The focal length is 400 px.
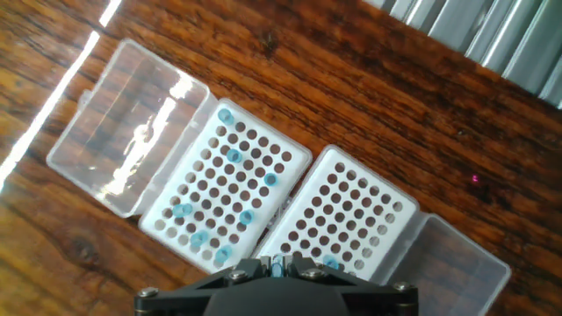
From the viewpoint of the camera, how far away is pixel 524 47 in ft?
1.300

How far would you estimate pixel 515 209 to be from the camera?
392 mm

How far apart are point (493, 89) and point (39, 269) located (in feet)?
1.585

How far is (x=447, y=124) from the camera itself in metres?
0.394

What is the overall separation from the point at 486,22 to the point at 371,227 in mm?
240

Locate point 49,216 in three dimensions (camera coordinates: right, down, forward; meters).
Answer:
(-0.231, 0.061, 0.394)

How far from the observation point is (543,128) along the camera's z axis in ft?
1.292

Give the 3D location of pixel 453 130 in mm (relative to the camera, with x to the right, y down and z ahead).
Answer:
(168, -24, 394)

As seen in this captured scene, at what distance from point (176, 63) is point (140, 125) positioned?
0.235 ft

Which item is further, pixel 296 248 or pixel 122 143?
pixel 122 143

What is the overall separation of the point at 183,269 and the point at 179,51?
8.55 inches

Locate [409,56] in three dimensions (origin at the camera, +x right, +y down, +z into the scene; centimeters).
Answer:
(12.5, -9.7, 39.6)

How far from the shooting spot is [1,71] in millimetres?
395

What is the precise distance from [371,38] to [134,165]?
26.6 cm

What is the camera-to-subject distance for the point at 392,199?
336mm

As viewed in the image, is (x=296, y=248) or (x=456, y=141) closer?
(x=296, y=248)

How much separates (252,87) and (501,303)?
324mm

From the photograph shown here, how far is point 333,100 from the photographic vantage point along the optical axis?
1.296ft

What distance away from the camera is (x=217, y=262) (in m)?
0.335

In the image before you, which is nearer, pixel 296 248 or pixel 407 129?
pixel 296 248

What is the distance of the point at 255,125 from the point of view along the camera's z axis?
0.341m
